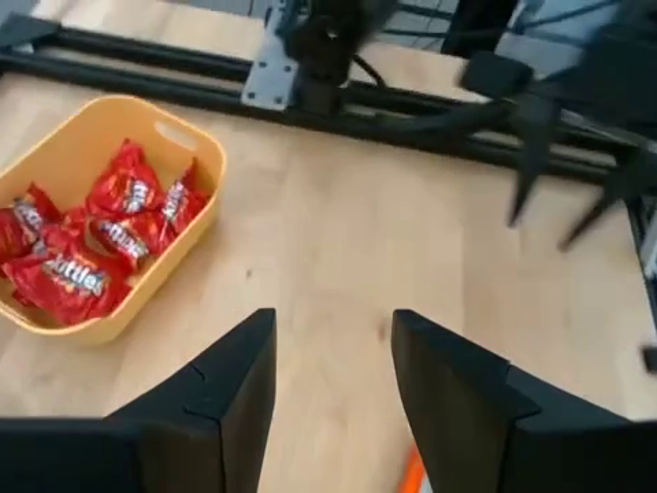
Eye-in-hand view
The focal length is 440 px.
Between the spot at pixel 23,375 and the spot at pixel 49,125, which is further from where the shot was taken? spot at pixel 49,125
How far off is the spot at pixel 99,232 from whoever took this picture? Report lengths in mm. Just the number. 359
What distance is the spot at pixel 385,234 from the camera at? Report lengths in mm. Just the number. 444
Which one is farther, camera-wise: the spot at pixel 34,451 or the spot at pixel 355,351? spot at pixel 355,351
